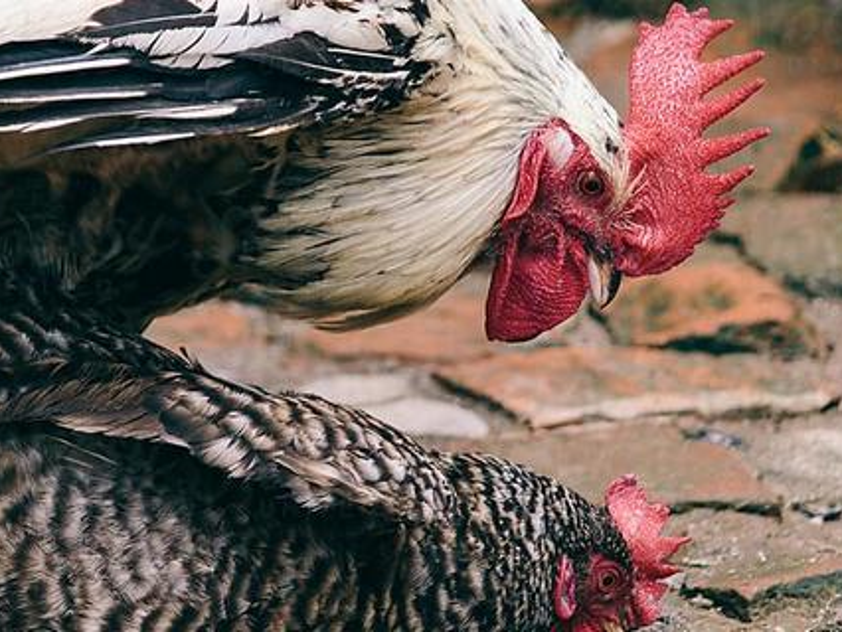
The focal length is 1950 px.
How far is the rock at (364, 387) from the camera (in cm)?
510.9
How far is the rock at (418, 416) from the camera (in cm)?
493.8
